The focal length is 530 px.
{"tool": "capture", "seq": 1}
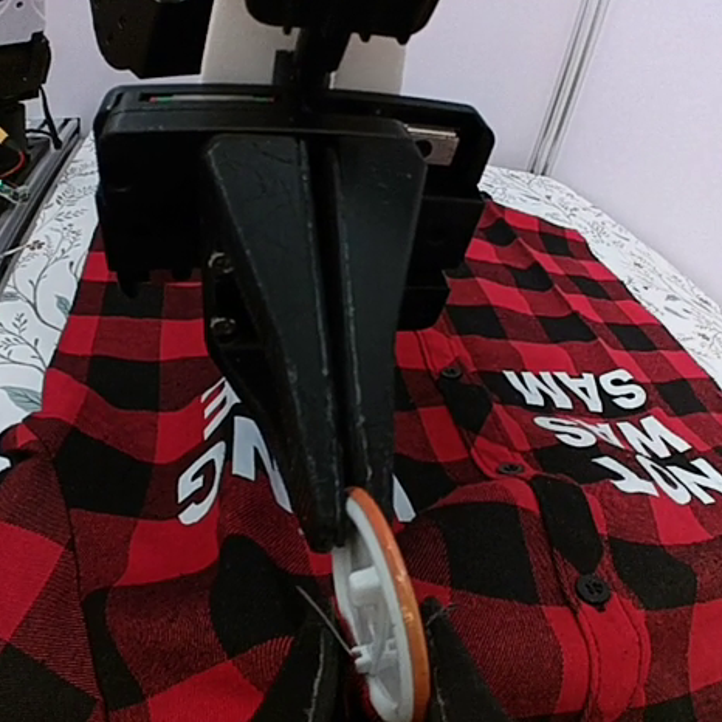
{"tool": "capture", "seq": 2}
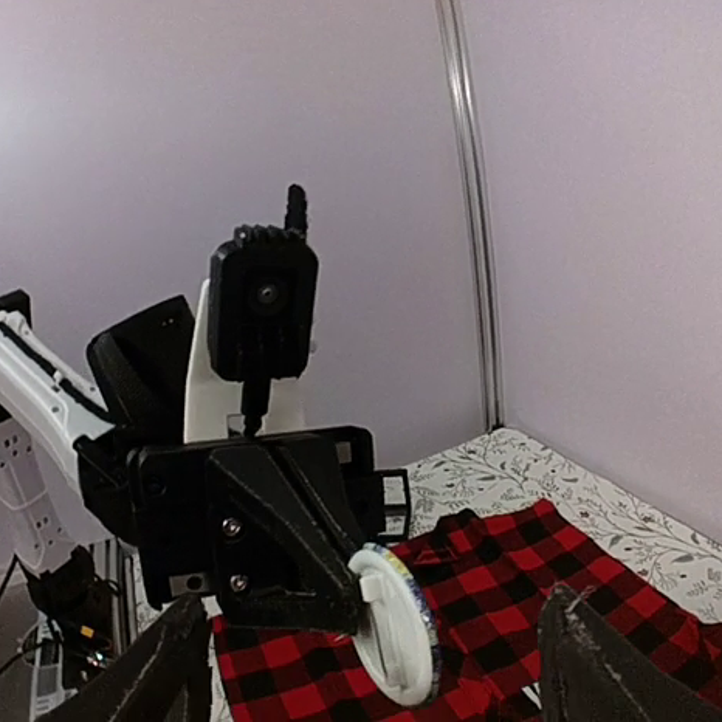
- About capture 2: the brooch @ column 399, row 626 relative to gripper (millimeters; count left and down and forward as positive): [-5, 9, 4]
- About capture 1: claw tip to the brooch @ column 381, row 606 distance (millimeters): 28
